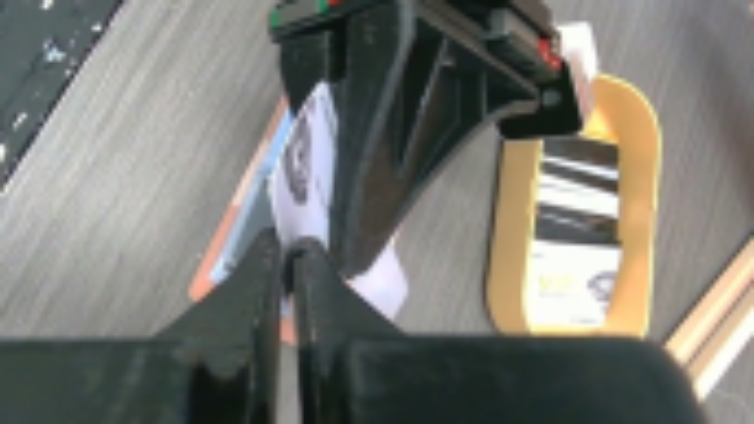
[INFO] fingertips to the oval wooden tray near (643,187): 33.4 centimeters
